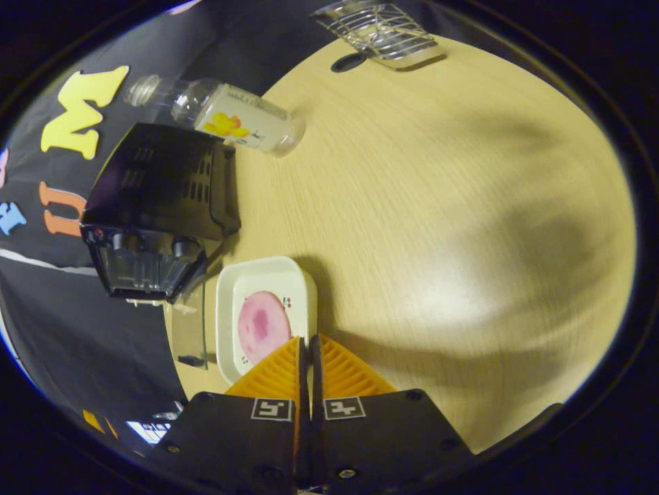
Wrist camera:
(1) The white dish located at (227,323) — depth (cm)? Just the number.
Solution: 20.2
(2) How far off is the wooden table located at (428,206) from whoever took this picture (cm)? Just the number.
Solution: 11.5
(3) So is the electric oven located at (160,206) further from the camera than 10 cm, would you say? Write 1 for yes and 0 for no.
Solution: 1
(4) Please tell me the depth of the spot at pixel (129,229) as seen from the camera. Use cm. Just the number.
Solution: 13.8
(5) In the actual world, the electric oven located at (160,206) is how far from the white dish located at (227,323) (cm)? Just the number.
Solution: 15.8
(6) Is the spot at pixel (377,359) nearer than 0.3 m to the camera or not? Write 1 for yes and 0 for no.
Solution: 1
